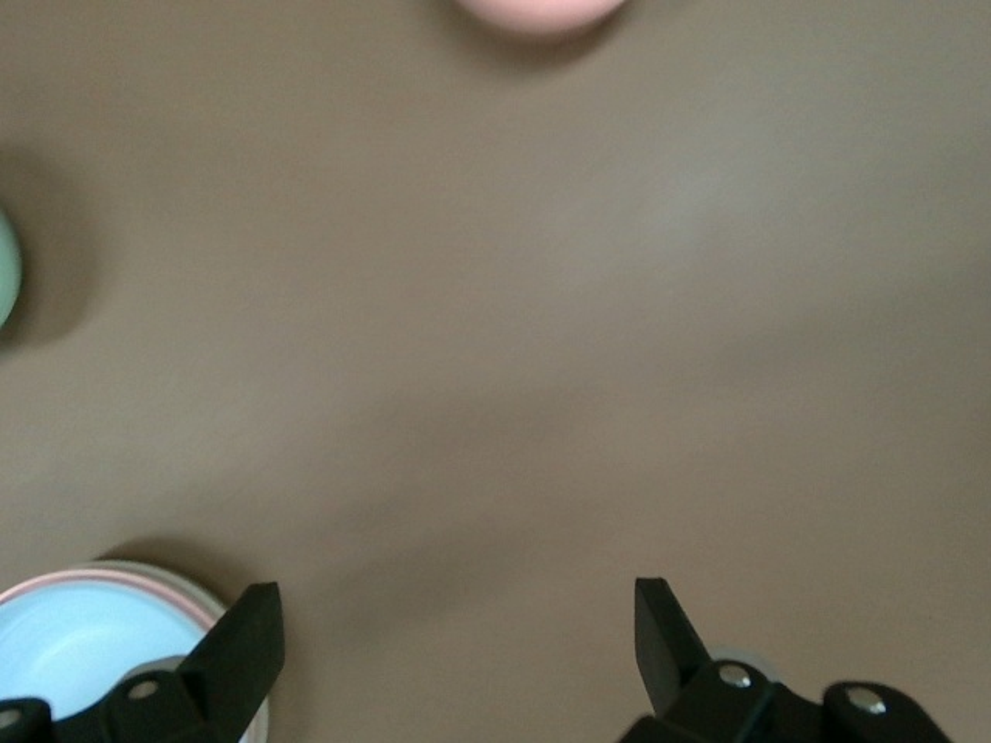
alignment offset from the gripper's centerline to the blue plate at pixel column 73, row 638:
left 0.257 metres / down 0.132 metres
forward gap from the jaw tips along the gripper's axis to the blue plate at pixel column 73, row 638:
0.200 metres
